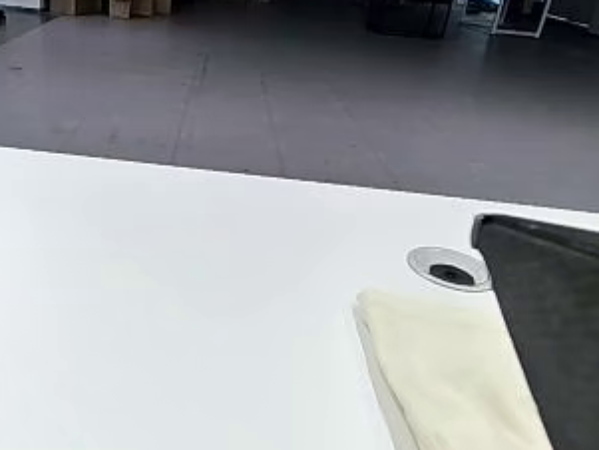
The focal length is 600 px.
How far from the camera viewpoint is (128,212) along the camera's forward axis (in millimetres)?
496

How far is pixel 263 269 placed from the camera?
446 millimetres

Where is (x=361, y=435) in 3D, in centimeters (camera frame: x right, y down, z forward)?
(3.0, 10.4, 30.4)

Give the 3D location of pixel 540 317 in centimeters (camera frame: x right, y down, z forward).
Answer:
(3.2, 1.2, 8.6)

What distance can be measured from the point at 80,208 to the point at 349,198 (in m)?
0.26

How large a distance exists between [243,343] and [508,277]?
27.8 centimetres

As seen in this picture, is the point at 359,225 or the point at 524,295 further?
the point at 359,225

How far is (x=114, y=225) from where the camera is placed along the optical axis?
47.1cm

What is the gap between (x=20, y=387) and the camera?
28.9 cm

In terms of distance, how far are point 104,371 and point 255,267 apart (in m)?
0.16

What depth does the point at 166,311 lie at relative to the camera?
37.3 centimetres

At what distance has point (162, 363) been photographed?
0.33 meters

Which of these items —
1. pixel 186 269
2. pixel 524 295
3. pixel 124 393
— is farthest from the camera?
pixel 186 269

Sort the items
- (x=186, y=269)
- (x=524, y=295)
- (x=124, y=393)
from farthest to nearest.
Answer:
(x=186, y=269), (x=124, y=393), (x=524, y=295)

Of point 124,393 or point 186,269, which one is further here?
point 186,269

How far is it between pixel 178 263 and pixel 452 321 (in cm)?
19.5

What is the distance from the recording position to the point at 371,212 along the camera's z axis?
591mm

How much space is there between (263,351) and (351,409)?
0.204ft

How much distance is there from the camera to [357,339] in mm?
383

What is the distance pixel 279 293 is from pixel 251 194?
0.19 metres

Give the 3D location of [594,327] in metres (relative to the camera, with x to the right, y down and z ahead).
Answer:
(0.034, 0.012, 0.076)

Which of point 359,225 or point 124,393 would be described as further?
point 359,225

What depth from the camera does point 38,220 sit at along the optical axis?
456 millimetres
